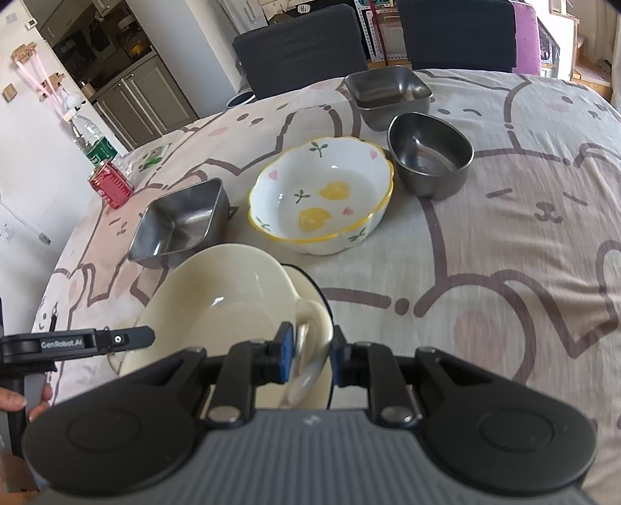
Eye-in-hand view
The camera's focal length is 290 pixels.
1. In this picture, how far from the camera is the point at [202, 40] in cm?
157.1
2. checking depth order, the point at [478, 189] or the point at [303, 383] nearer the camera?
point at [303, 383]
3. Looking at this photo, what's the depth of the point at [276, 253] in cm?
30.7
4. I want to know how far the point at [338, 352] is from the camera. In cm, please.
10.0
5. what is distance between the point at [303, 383] and the point at [108, 364]
In cm, please.
32.2
6. What's the distance from my viewpoint to the point at [108, 364] in cm?
29.2
